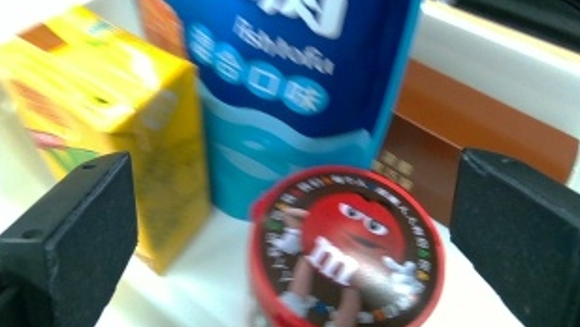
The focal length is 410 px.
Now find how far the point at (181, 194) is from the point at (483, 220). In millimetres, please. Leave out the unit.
126
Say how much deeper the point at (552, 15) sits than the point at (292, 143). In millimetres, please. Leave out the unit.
1544
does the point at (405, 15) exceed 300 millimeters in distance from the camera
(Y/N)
N
